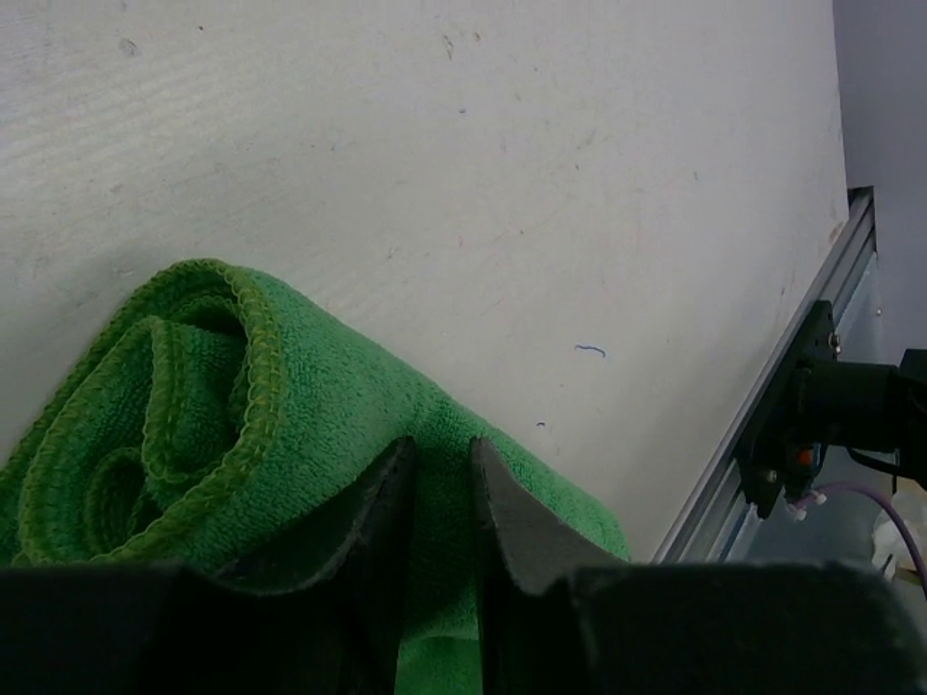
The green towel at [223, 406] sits 6 cm from the gripper's fingertips.
